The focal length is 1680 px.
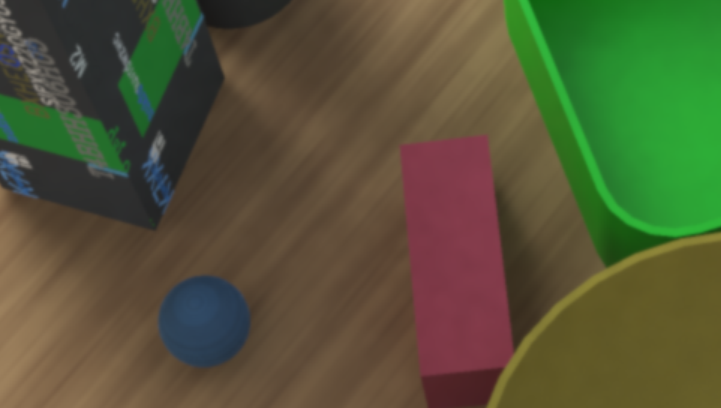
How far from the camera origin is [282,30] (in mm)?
706

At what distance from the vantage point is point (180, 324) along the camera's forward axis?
24.09 inches

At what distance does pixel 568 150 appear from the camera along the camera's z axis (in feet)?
2.072

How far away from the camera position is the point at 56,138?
0.620 meters

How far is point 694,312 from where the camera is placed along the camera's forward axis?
1.962 ft

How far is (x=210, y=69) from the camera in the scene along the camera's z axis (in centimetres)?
67.9

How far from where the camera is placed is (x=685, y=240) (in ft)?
1.915

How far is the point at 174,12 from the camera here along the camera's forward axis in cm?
63.0

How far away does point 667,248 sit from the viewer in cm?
58.3
